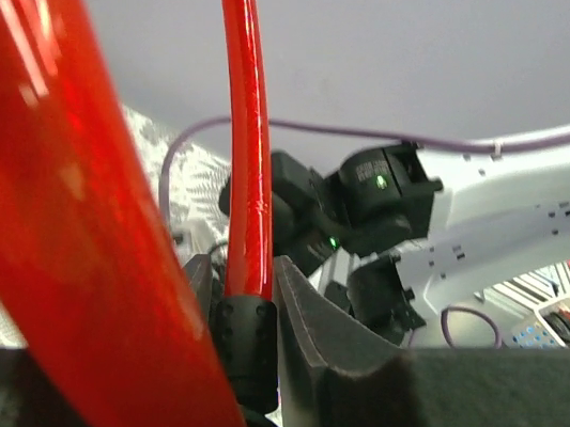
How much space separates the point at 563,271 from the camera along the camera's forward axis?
3.541ft

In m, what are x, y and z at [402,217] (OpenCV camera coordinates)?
(0.092, 0.003, 0.373)

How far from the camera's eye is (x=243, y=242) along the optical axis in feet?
0.426

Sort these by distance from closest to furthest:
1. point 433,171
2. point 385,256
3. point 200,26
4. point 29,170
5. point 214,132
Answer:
point 29,170 → point 433,171 → point 385,256 → point 200,26 → point 214,132

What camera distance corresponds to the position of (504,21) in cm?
63.6

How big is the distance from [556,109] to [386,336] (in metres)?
0.446

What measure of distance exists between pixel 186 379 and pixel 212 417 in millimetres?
11

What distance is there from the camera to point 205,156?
74.6 centimetres

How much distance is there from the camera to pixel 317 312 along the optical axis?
3.80 inches

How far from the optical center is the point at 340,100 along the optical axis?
2.440 feet

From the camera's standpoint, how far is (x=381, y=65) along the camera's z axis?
2.295 ft

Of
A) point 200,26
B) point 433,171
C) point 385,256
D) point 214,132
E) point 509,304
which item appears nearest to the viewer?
point 433,171

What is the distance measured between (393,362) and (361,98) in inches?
28.78

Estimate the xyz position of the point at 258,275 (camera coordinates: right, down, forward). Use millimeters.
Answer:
(-7, 17, 125)

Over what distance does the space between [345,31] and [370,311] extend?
0.410m

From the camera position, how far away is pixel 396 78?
70.8cm

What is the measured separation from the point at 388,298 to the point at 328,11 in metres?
0.419

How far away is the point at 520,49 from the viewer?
0.654 metres

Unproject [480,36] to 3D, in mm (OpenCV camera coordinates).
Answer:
(270, -246, 652)

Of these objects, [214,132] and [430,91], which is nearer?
[430,91]

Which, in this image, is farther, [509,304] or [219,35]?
[509,304]

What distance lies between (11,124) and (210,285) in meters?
0.082

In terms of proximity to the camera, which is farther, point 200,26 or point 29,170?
point 200,26
